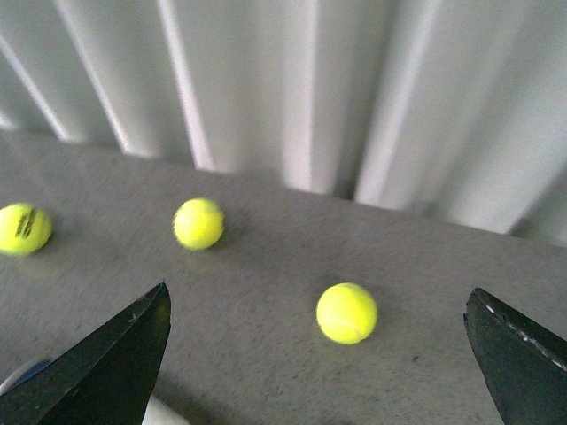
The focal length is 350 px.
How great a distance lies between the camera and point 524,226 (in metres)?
0.538

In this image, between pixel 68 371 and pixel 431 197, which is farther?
pixel 431 197

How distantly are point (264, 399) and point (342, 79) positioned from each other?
0.381 metres

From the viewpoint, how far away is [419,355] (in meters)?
0.412

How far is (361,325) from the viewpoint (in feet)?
1.252

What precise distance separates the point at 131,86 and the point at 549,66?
0.540 metres

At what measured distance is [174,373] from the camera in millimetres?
398

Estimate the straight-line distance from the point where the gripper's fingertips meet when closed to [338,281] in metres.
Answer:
0.387

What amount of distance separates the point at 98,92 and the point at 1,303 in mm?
323

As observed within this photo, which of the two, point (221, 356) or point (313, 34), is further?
point (221, 356)

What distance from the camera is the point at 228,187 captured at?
589 millimetres

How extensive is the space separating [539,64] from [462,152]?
0.140 metres

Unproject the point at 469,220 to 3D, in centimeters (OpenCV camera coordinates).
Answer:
(28.7, 0.6, 54.4)

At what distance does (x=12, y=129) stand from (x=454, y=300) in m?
0.845

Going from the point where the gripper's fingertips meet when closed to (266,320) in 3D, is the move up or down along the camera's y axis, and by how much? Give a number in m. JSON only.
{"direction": "down", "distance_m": 0.106}

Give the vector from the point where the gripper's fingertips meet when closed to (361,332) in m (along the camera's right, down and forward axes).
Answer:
(0.076, 0.104, 0.284)

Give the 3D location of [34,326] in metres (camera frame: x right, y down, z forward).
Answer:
(-0.309, 0.136, 0.433)

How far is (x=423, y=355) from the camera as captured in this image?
1.351ft

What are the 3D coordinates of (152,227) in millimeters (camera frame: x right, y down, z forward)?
(-199, 16, 535)

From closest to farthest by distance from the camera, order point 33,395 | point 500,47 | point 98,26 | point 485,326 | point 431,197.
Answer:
point 33,395 → point 485,326 → point 500,47 → point 98,26 → point 431,197

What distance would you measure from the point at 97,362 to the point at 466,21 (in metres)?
0.407

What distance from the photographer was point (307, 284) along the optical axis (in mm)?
472

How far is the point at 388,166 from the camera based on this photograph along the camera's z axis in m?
0.486

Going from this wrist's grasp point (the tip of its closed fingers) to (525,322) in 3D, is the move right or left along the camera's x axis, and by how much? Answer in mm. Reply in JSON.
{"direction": "right", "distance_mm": 48}

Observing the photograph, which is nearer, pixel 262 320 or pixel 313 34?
pixel 313 34

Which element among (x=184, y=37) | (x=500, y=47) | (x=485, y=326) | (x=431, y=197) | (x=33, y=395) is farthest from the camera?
(x=431, y=197)

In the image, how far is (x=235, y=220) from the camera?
0.544 meters
